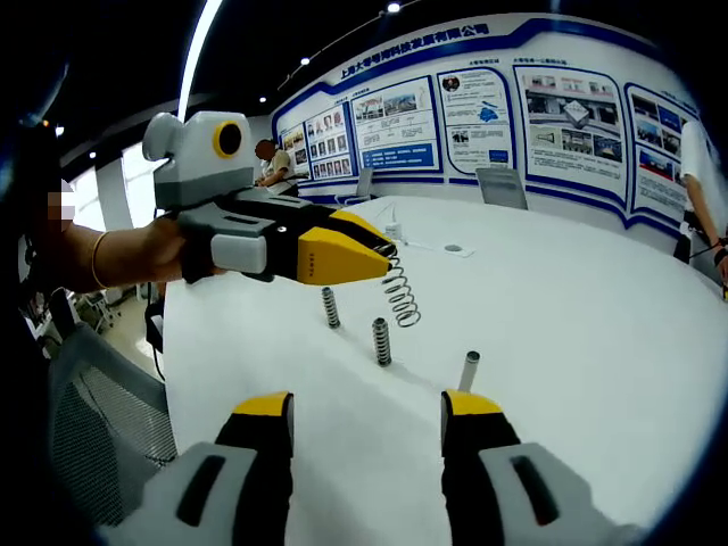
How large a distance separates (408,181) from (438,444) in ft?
8.815

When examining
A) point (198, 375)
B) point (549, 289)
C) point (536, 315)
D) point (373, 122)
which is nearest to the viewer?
point (198, 375)

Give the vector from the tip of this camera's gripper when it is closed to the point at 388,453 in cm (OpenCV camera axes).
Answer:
(1.2, 8.0, 3.4)

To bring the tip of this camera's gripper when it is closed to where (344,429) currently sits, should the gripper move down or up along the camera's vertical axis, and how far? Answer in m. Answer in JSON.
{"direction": "down", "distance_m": 0.072}

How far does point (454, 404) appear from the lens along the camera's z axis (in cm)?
8.7

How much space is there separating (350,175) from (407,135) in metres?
1.119

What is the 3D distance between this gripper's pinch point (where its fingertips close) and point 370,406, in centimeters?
9.9

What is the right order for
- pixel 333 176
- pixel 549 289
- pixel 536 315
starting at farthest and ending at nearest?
1. pixel 333 176
2. pixel 549 289
3. pixel 536 315

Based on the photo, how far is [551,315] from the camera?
0.268 metres

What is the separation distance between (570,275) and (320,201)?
4.014 meters

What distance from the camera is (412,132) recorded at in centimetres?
214.7

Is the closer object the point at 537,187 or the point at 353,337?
the point at 353,337

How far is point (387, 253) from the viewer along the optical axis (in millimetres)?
138

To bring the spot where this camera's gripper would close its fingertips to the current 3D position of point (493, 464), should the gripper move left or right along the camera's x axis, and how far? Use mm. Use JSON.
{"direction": "right", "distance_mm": 32}

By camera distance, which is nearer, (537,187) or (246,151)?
(246,151)

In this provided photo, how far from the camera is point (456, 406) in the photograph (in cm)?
8.5

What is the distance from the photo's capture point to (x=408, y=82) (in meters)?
1.829

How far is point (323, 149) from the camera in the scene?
3.227 metres

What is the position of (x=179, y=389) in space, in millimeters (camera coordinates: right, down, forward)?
(-256, 147, 223)

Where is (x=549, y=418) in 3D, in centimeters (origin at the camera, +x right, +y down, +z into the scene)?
(16.8, 12.7, 14.6)

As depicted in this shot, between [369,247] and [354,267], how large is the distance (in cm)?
2.9

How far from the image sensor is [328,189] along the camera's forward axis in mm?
3614

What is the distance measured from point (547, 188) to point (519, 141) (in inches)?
17.92

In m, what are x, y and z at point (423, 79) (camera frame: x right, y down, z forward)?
(0.549, -2.014, 1.705)

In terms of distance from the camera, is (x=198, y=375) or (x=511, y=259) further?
(x=511, y=259)

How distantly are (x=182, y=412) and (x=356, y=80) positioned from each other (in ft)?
10.955

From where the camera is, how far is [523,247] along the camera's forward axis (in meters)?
0.487
